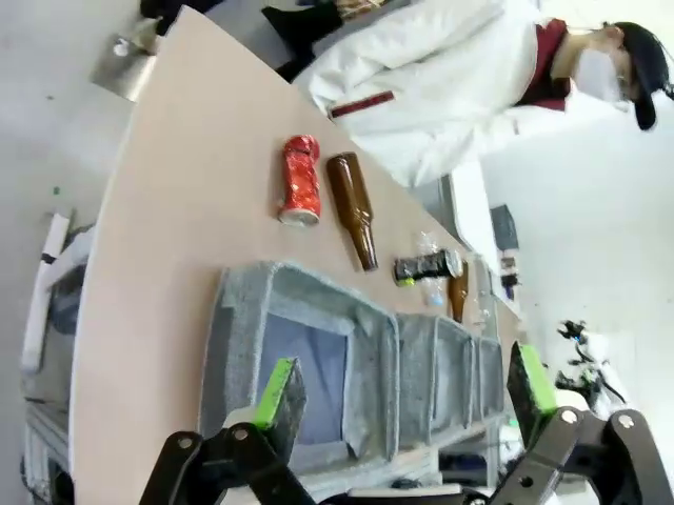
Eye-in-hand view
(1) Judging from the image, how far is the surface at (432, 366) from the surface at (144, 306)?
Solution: 16.9 inches
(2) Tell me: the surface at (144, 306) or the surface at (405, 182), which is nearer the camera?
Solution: the surface at (144, 306)
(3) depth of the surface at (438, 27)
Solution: 27.2 inches
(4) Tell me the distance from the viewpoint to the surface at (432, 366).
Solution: 22.4 inches
